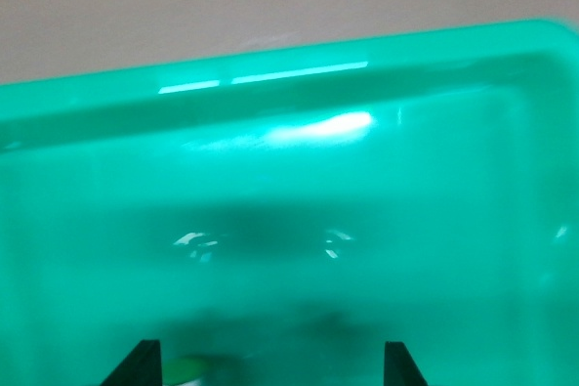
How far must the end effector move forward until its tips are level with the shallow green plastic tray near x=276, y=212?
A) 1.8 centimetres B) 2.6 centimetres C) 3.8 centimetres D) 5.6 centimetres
C
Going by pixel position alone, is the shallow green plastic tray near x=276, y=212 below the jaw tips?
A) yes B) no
B
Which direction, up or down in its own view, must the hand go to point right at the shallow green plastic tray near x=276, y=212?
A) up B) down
A
